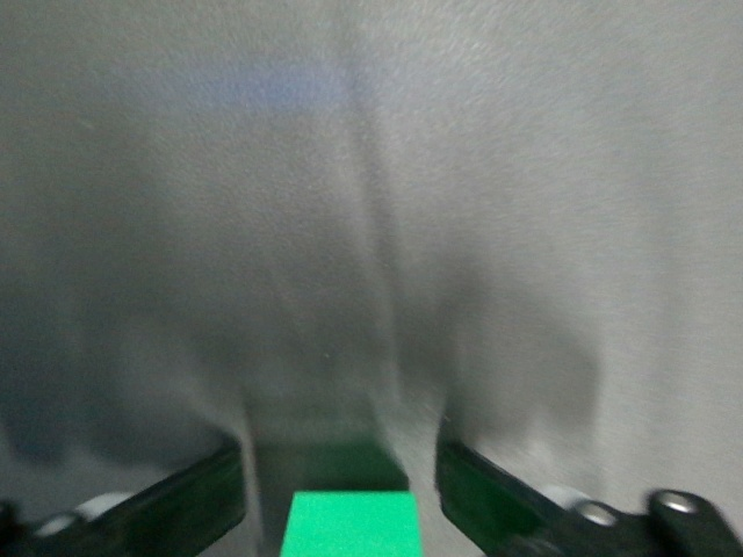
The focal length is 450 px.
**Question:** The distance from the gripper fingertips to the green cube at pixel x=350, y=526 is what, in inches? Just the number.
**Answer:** 2.0

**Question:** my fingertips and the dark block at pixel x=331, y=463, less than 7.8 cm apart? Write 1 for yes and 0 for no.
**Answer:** 1

